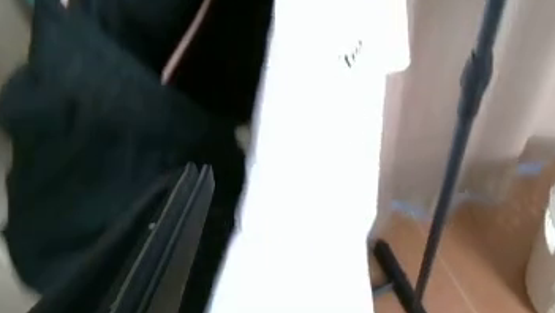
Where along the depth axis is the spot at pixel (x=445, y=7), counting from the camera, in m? about 0.766m
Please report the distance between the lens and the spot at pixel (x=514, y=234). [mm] about 1302mm
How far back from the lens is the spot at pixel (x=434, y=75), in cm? about 89.0cm
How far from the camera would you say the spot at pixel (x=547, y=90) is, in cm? about 104.7cm
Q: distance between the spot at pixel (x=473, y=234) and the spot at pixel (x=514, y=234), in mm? about 111mm
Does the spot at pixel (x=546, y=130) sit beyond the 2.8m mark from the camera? no
